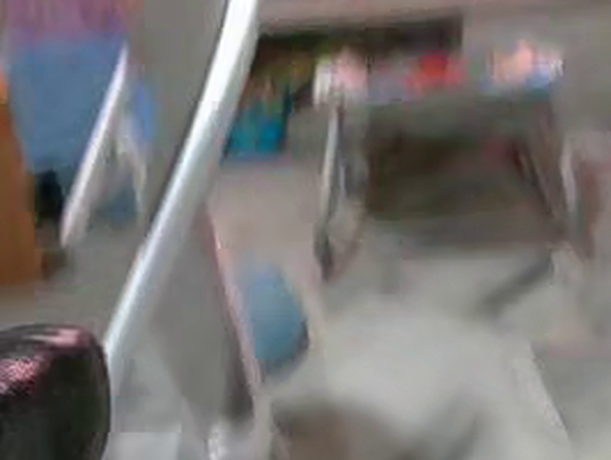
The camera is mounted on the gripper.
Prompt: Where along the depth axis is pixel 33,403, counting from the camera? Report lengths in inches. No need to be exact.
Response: 3 inches

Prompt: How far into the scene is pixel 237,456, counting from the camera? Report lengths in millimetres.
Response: 731 millimetres

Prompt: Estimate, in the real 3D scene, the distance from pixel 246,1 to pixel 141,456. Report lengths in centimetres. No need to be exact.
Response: 35 centimetres

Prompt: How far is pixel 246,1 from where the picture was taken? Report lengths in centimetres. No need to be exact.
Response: 59 centimetres

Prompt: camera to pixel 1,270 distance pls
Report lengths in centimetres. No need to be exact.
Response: 90 centimetres

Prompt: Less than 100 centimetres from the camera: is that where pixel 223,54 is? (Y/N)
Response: Y

